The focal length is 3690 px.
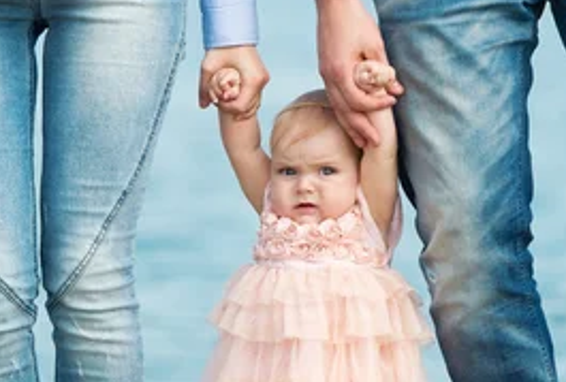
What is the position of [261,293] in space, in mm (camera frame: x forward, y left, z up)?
(6451, 37, -179)

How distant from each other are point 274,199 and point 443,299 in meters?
0.40

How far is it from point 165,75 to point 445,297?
621 millimetres

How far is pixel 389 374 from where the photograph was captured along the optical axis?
644 centimetres

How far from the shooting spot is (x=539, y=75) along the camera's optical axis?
40.4 meters

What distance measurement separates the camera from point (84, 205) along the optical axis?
6.30m

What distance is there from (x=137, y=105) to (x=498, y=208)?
2.13ft

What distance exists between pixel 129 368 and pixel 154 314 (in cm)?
947

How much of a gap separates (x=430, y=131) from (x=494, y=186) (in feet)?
0.48

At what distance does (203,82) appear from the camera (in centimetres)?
668

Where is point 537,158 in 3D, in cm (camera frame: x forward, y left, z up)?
(2660, -183, 23)

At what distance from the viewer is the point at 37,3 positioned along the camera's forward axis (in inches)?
250

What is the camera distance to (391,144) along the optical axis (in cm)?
650

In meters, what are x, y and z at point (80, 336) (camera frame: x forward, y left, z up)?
(6.34, 0.35, -0.25)

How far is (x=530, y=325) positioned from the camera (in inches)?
254

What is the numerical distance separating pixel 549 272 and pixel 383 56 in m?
11.1

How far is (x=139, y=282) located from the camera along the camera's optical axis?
17493mm

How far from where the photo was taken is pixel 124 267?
640cm
